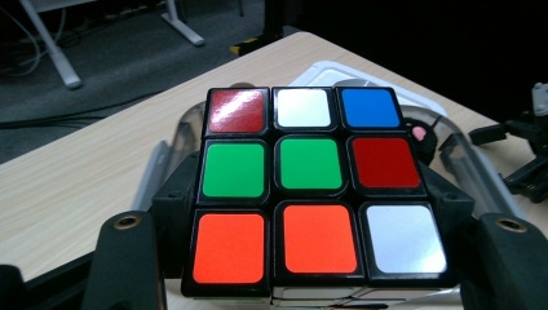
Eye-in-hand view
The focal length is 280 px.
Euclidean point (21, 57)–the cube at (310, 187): 86.1 inches.
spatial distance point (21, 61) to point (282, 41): 70.0 inches.
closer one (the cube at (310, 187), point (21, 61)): The cube at (310, 187).
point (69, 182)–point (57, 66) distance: 63.1 inches.
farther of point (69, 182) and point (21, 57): Point (21, 57).
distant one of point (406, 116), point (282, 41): Point (282, 41).
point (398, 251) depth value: 2.5 inches.
